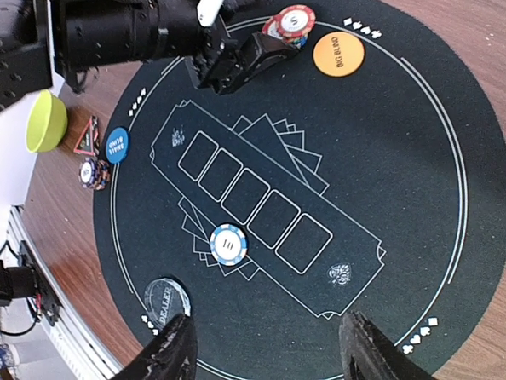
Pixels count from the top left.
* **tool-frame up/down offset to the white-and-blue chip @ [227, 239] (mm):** down 79
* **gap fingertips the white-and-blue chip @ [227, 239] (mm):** 182
